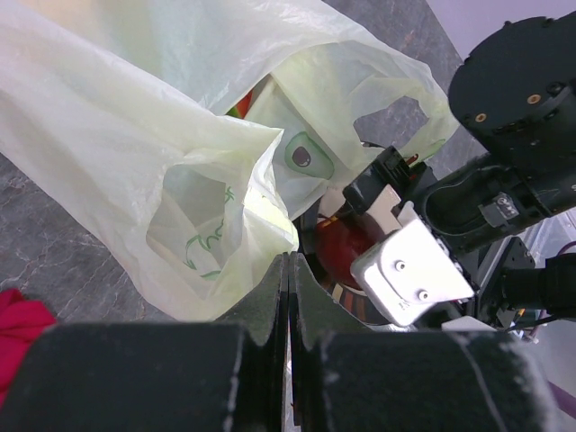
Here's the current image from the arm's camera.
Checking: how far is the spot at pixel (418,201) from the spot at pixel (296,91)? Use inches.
6.1
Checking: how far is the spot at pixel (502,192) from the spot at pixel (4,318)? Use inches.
13.7
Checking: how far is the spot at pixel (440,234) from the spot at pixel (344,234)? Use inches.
4.9
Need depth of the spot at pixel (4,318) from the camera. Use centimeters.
24.7
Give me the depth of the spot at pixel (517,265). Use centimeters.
59.8
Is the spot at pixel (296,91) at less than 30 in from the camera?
Yes.
